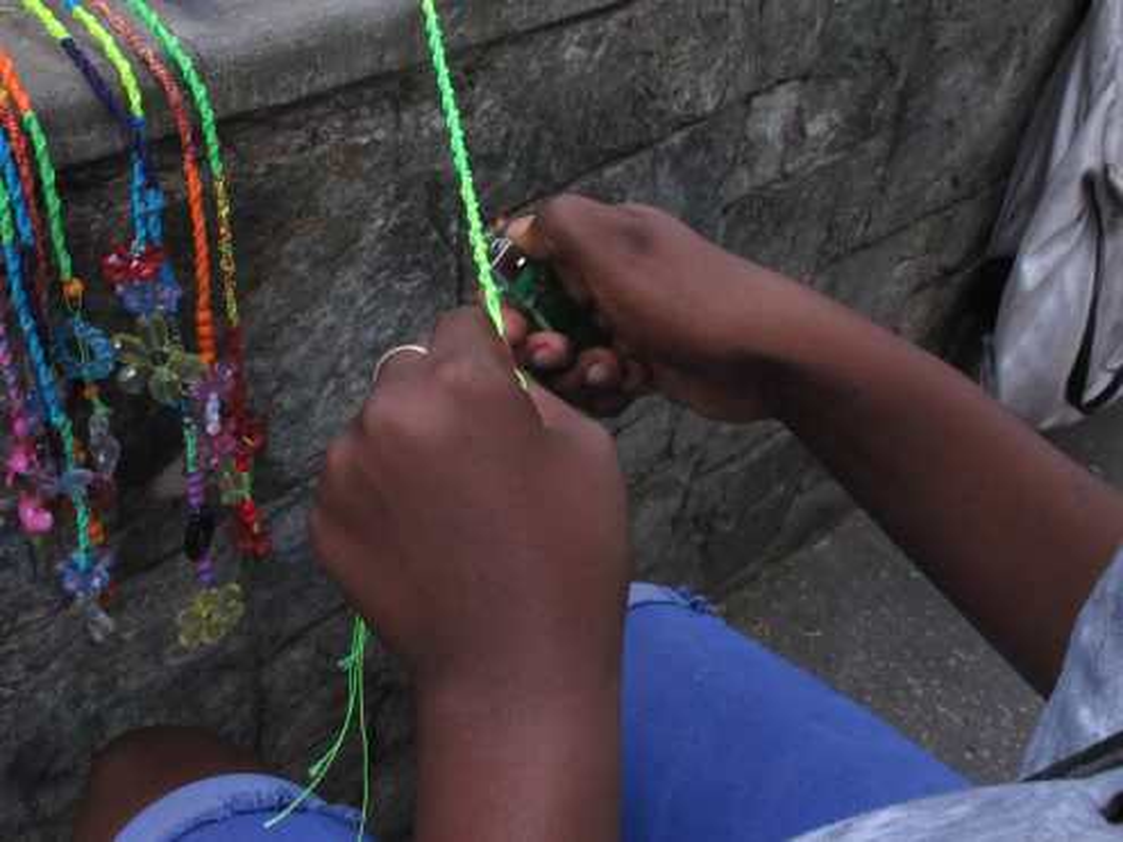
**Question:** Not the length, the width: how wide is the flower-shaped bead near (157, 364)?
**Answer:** Something like 2.7cm.

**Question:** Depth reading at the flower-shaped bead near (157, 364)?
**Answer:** About 62.0cm.

